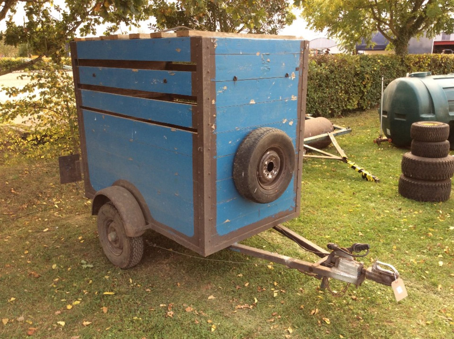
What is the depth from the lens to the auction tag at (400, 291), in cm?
308.2
